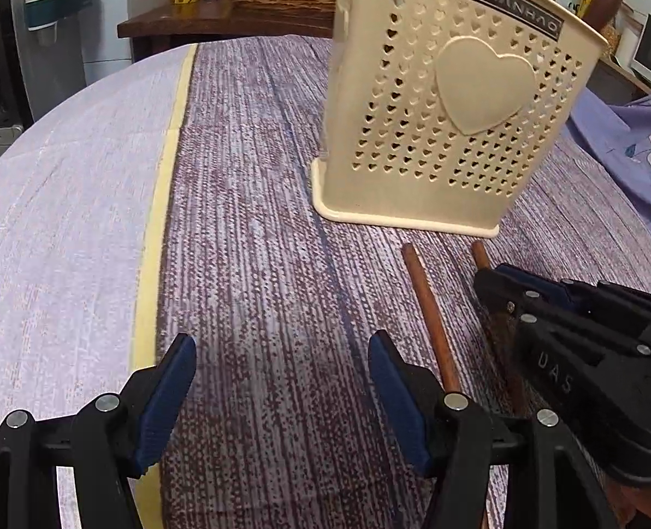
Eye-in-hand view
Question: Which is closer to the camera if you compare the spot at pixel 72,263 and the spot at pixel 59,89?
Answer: The spot at pixel 72,263.

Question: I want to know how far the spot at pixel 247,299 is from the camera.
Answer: Approx. 151 mm.

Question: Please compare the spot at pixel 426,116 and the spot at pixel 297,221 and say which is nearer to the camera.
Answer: The spot at pixel 426,116.

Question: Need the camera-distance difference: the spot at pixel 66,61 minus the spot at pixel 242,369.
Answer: Approx. 406 mm.

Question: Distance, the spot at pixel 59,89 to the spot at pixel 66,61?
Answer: Approx. 78 mm.

